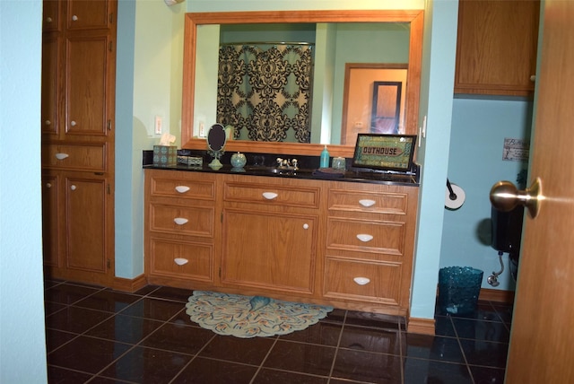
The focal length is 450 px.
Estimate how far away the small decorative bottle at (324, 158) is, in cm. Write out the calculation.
Edge pixels: (325, 145), (324, 168)
True size: about 16.7 cm
Apparent size = sqrt((325 - 324)^2 + (168 - 145)^2) = 23 px
Distance = focal length * true size / apparent size = 450 * 16.7 / 23 = 326.7 cm
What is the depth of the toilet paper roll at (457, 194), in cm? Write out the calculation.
Edge pixels: (451, 182), (451, 210)
True size: about 19.2 cm
Apparent size = 210 - 182 = 28 px
Distance = focal length * true size / apparent size = 450 * 19.2 / 28 = 308.6 cm
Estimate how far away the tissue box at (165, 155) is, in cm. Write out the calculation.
Edge pixels: (153, 155), (177, 155)
True size: about 16.9 cm
Apparent size = 177 - 153 = 24 px
Distance = focal length * true size / apparent size = 450 * 16.9 / 24 = 316.9 cm
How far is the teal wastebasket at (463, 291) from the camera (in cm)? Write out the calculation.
Edge pixels: (460, 266), (460, 316)
True size: about 32.2 cm
Apparent size = 316 - 266 = 50 px
Distance = focal length * true size / apparent size = 450 * 32.2 / 50 = 289.8 cm
